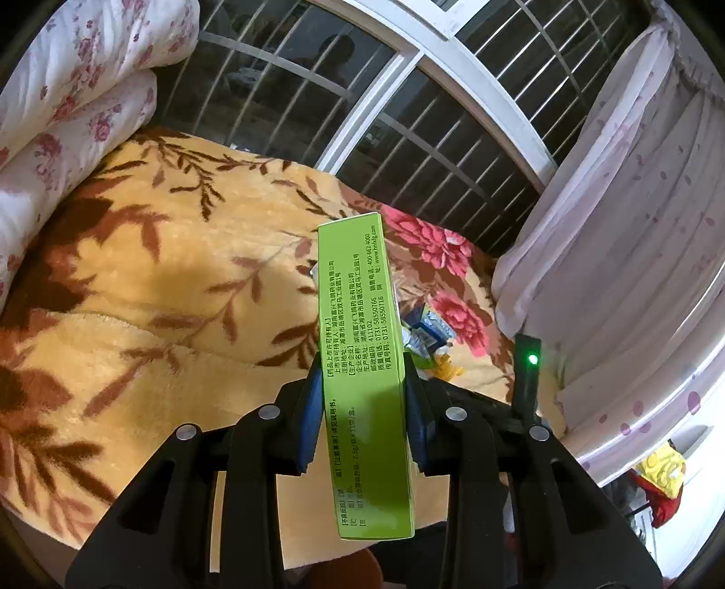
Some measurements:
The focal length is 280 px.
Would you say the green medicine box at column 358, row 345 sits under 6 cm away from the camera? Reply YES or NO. NO
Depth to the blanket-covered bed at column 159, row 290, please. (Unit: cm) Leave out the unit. 22.7
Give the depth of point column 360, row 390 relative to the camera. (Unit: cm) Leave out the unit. 10.1
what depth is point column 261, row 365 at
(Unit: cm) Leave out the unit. 25.5
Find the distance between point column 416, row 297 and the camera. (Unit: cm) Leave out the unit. 54.0
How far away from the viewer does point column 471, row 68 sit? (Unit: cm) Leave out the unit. 44.2
